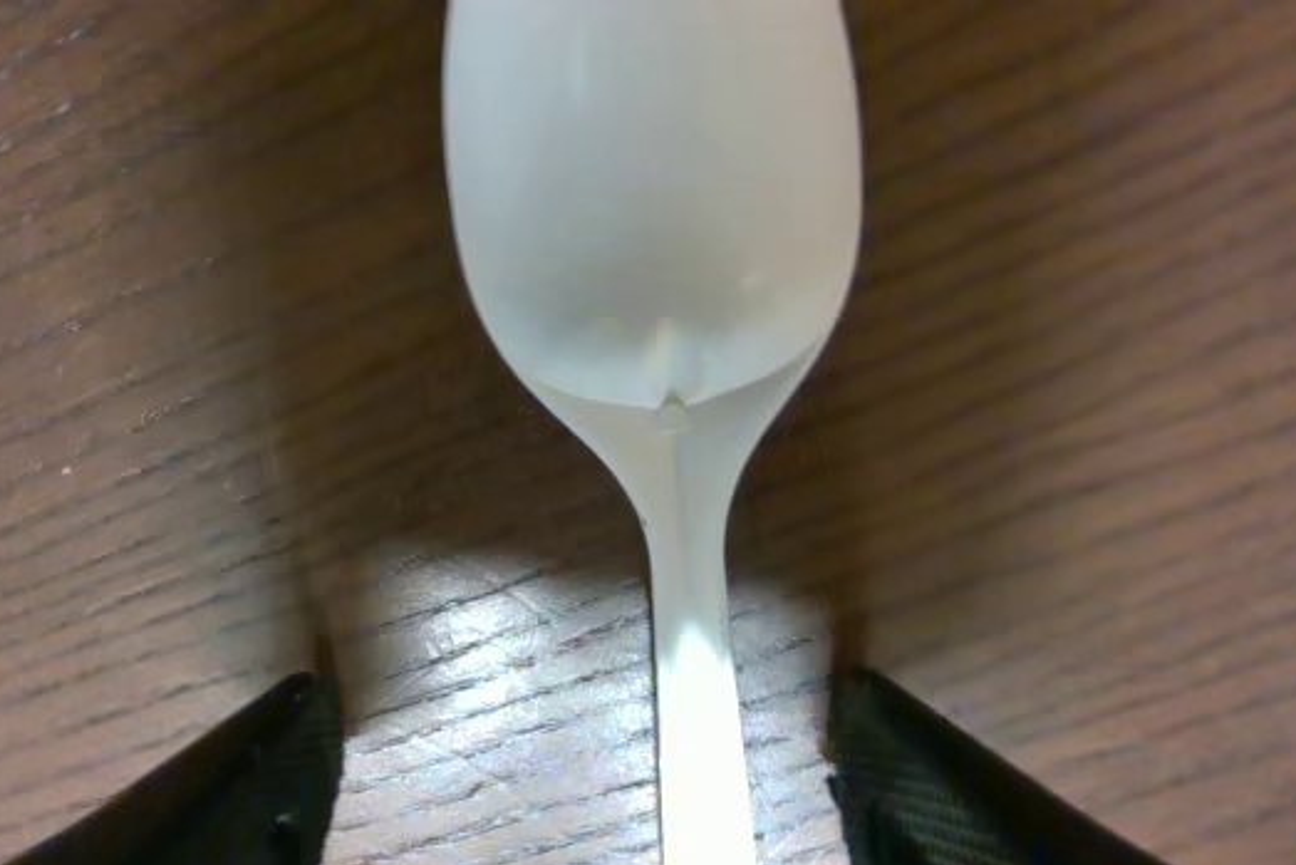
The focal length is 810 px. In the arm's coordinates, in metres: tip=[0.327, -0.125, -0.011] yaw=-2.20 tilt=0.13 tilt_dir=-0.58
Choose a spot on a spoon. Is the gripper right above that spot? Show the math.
Spoon: at (652, 115)
Spot straight below the gripper: (568, 732)
Gap right in the image ≈ 0.008 m
Gap up in the image ≈ 0.067 m
Image right, in the arm's axes = (cos(yaw), sin(yaw)) = (cos(-2.20), sin(-2.20)) = (-0.589, -0.808)
Image up, in the arm's axes = (-sin(yaw), cos(yaw)) = (0.808, -0.589)
Move = gap right × image right + gap up × image up = 0.008 × (-0.589, -0.808) + 0.067 × (0.808, -0.589) = (0.049, -0.046) m
Target = tip + move = (0.327, -0.125) + (0.049, -0.046) = (0.376, -0.171) m
Length of the move = √(0.049² + (-0.046)²) = 0.067 m
Lined up (within 0.02 m)? 0.067 ≥ 0.02, so no
